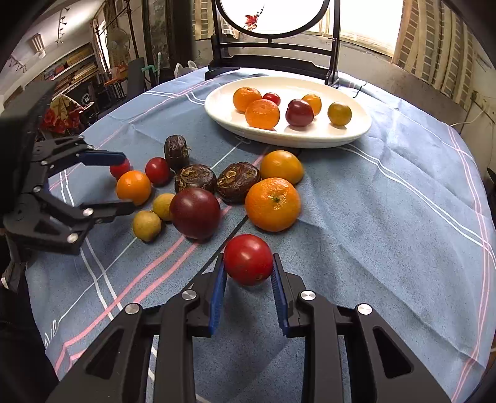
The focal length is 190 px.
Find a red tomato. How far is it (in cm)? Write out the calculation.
Pixel: (247, 255)
Edges: (248, 234), (248, 285)
Span in the image = 285 - 234 = 51 px
Physical span ≈ 3.0 cm
Distance = focal length × physical span / span in the image = 190 × 3.0 / 51 = 11.2 cm
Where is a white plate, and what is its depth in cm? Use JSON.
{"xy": [307, 136], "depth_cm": 17.4}
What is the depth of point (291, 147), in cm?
19.9
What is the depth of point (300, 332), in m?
0.063
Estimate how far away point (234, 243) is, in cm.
11.2
